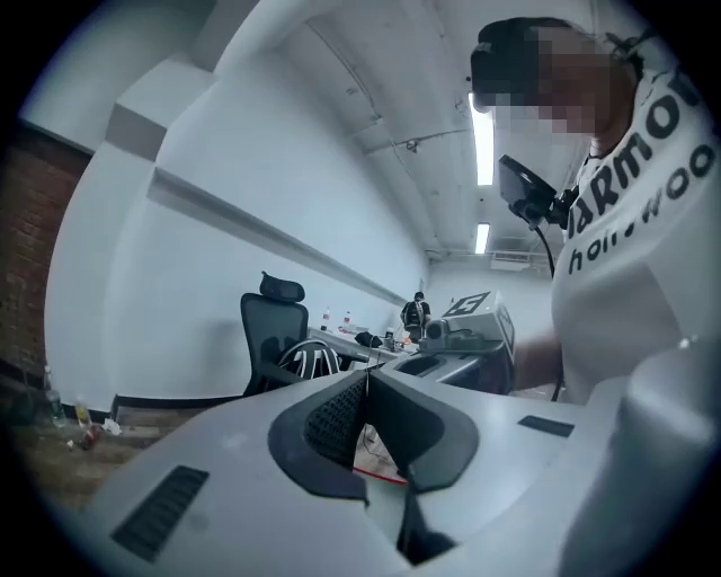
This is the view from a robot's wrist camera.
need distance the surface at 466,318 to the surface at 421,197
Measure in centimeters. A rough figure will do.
The distance is about 314 centimeters.
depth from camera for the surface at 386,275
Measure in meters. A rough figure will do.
Roughly 2.75 meters from the viewpoint.
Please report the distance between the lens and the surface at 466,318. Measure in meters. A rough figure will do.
Approximately 0.16 meters.
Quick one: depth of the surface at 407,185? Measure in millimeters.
Looks like 2501 millimeters.
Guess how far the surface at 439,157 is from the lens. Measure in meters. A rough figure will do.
1.96 meters, roughly.
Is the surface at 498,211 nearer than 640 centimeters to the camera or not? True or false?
true
